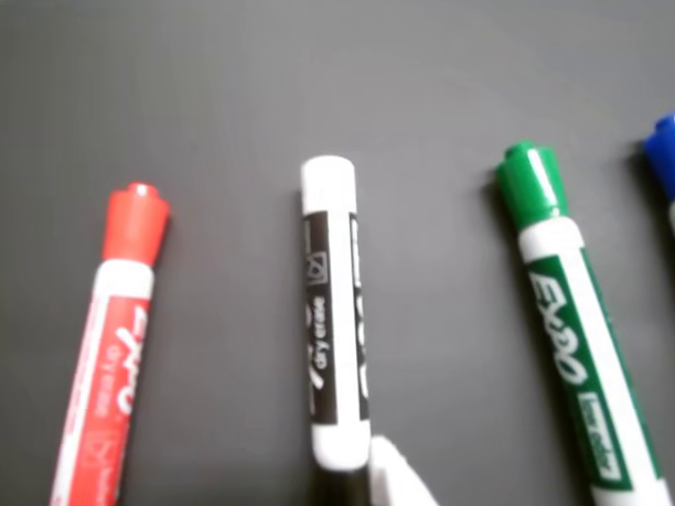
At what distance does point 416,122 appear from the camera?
0.149 m

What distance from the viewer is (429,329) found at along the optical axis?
0.419 feet

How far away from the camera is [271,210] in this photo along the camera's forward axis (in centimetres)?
14.2

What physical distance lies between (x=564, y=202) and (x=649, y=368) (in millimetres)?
61

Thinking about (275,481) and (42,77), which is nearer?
(275,481)

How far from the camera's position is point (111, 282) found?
12.2cm

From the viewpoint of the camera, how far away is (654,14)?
156 millimetres

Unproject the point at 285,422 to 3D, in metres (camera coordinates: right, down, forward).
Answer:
(-0.017, 0.055, 0.123)

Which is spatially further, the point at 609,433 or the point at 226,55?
the point at 226,55

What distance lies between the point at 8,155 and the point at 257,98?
0.109 metres

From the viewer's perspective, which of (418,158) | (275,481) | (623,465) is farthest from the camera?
(418,158)

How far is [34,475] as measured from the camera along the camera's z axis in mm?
124

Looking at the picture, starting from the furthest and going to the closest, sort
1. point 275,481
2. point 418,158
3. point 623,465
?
point 418,158 > point 275,481 > point 623,465

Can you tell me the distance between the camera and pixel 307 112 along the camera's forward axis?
153 mm

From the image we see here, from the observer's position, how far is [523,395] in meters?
0.120

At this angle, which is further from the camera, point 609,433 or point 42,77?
point 42,77

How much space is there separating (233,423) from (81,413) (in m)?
0.043

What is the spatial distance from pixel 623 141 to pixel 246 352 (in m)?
0.156

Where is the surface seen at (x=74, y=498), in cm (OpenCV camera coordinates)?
(-7.0, 6.6, 10.0)

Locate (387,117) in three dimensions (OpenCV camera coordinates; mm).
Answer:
(20, -53, 150)

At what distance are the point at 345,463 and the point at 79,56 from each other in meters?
0.199

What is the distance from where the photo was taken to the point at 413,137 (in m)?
0.147

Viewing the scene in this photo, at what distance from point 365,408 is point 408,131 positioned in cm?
10.1
